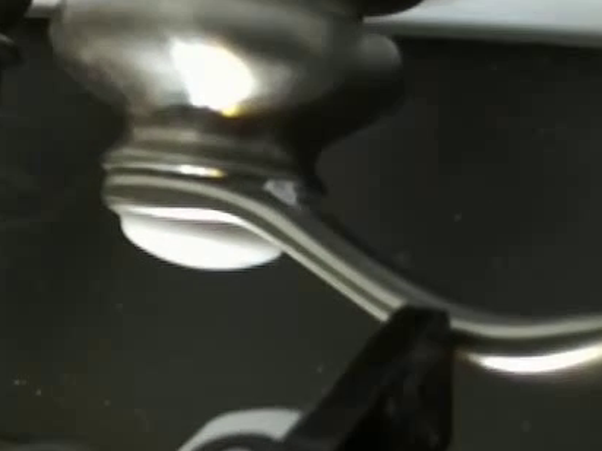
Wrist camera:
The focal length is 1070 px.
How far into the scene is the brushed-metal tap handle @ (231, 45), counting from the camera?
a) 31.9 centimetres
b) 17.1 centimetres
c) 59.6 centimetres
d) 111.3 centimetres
b
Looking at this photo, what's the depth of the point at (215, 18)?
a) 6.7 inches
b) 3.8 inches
a
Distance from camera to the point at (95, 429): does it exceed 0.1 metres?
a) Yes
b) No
a
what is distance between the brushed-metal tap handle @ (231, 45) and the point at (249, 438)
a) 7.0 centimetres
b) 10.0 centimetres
a
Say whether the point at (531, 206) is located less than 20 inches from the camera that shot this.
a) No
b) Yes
b
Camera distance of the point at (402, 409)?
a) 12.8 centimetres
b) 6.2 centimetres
a
